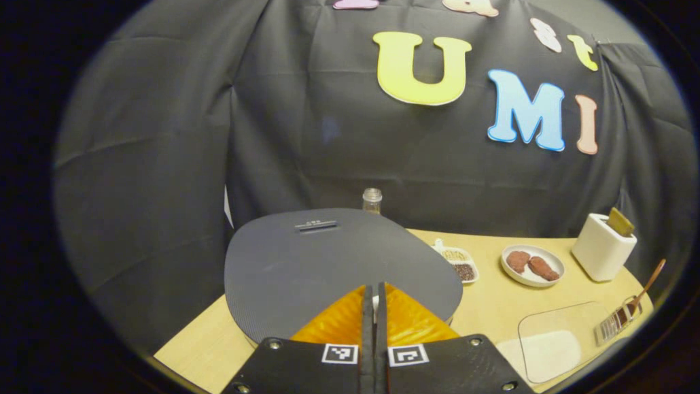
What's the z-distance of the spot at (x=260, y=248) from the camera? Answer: About 21.8 cm from the camera.
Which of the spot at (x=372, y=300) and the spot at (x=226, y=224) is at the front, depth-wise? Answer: That would be the spot at (x=372, y=300).
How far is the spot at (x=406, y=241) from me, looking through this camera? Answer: Depth: 23.5 cm.
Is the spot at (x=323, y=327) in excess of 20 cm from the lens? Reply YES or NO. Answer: NO
